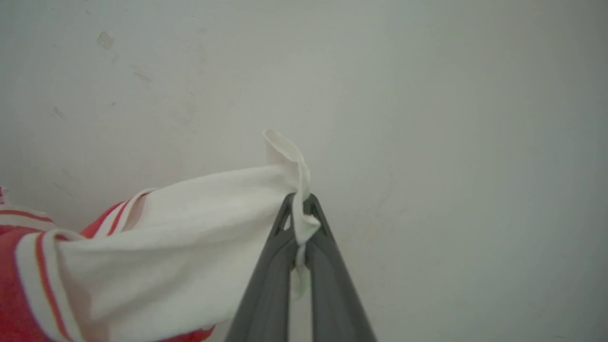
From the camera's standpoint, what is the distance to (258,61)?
0.260 metres

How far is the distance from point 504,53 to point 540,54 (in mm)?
45

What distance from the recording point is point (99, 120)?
27.0 cm

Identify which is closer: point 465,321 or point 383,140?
point 383,140

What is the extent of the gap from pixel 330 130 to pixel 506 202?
0.282 metres

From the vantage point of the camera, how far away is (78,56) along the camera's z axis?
0.250m

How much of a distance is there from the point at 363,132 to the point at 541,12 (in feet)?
0.789

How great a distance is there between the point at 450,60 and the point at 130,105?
0.372 m

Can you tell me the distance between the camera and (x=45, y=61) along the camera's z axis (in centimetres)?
24.9

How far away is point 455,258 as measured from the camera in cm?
34.6

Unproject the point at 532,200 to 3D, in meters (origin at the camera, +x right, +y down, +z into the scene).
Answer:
(0.340, 0.043, 0.332)

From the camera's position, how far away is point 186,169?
289mm

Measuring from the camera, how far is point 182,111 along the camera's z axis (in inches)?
10.73

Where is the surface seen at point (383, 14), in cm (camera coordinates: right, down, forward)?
(8.9, -17.1, 25.1)

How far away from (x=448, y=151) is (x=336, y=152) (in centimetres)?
14.7

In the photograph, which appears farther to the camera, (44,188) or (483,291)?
(483,291)

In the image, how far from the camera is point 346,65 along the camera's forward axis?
0.865 feet

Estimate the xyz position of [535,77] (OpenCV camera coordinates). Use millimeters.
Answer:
(280, -112, 265)

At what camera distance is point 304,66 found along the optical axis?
0.861 ft

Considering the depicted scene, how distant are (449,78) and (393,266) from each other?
26.0 cm

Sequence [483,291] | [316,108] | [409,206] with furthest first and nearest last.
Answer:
[483,291]
[409,206]
[316,108]

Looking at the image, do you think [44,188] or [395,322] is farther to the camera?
[395,322]

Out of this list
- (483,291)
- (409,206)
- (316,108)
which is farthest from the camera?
(483,291)
